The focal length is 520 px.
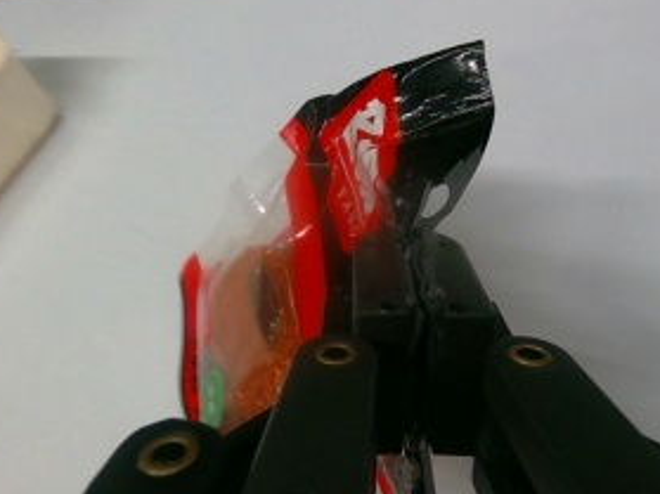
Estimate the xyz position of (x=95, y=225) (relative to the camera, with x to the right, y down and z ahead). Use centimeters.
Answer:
(-12.5, -1.1, 28.0)

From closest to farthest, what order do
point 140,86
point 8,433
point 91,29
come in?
point 8,433 < point 140,86 < point 91,29

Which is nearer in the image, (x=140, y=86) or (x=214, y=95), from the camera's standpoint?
(x=214, y=95)

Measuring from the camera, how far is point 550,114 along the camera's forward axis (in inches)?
8.51

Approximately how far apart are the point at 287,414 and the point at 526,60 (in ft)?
0.75

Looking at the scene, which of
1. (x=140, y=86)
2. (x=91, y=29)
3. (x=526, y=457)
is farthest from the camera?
(x=91, y=29)

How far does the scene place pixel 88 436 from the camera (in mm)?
209

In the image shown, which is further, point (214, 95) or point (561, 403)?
point (214, 95)

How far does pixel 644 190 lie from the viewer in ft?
0.60

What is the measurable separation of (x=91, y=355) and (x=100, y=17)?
316mm

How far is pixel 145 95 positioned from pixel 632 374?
311 millimetres

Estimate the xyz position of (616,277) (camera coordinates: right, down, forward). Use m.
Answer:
(0.097, 0.010, 0.170)

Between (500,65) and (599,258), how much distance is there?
0.11 metres

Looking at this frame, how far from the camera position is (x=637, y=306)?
0.533 ft

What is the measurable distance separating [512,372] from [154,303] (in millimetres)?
197

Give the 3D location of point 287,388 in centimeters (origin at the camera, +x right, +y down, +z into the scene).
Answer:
(-0.5, 1.8, 6.6)

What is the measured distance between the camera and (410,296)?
0.265 ft

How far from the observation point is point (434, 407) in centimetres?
8.0

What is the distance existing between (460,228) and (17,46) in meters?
0.43

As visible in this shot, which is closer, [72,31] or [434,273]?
[434,273]

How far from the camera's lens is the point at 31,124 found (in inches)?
12.99

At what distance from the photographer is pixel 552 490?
0.05 metres

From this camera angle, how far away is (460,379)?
7.8cm
